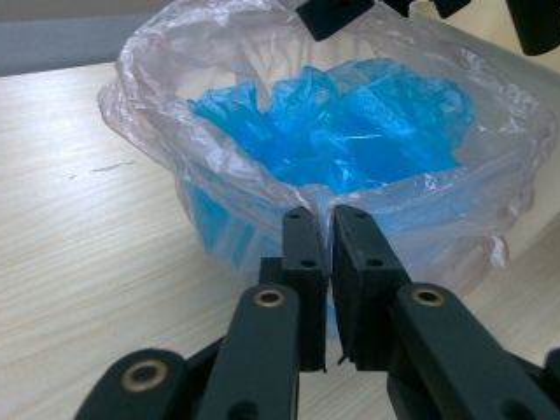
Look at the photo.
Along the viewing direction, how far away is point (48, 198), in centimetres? 28.9 centimetres
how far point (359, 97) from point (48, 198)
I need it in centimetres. 23.8 centimetres
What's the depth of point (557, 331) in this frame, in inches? 9.7 inches
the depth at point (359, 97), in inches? 7.9 inches
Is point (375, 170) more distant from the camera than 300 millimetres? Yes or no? No
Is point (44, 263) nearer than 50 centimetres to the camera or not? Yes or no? Yes
